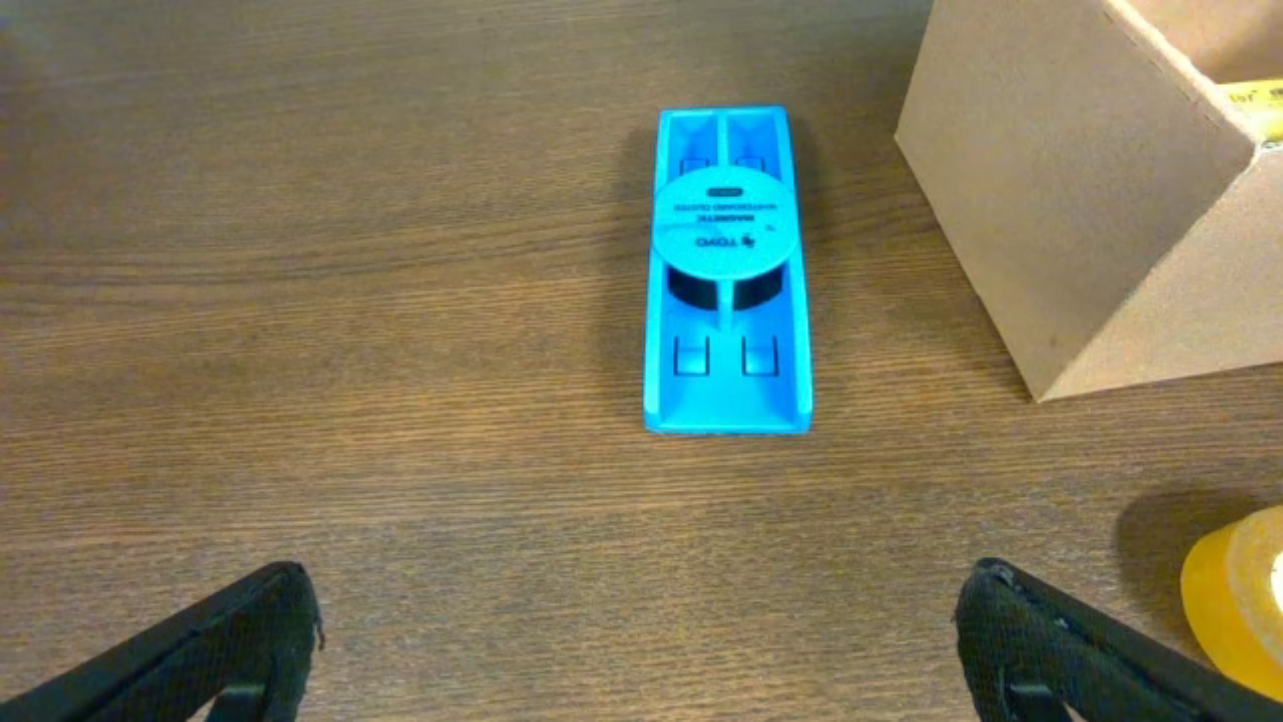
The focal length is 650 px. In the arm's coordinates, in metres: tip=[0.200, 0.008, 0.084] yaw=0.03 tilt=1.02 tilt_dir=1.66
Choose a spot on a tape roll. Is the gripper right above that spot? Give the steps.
Tape roll: at (1231, 574)
Going straight down, the gripper lands at: (673, 676)
Offset right in the image ≈ 0.142 m
Offset up in the image ≈ 0.021 m
Image right, in the arm's axes = (cos(yaw), sin(yaw)) = (cos(0.03), sin(0.03)) = (1.000, 0.030)
Image up, in the arm's axes = (-sin(yaw), cos(yaw)) = (-0.030, 1.000)
Move = offset right · image right + offset up · image up = 0.142 · (1.000, 0.030) + 0.021 · (-0.030, 1.000) = (0.141, 0.025) m
New position = tip + move = (0.200, 0.008) + (0.141, 0.025) = (0.341, 0.033) m
Length of the move = √(0.141² + 0.025²) = 0.143 m
Lined up (within 0.02 m)? 0.143 ≥ 0.02, so no
